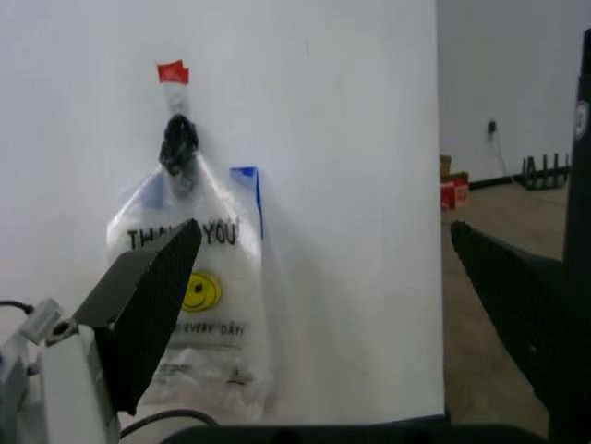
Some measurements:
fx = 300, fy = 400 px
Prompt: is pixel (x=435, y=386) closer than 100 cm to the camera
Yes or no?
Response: yes

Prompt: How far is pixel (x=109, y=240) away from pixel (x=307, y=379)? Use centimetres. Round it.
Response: 47 cm

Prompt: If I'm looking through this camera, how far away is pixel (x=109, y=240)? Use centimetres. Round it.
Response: 57 cm

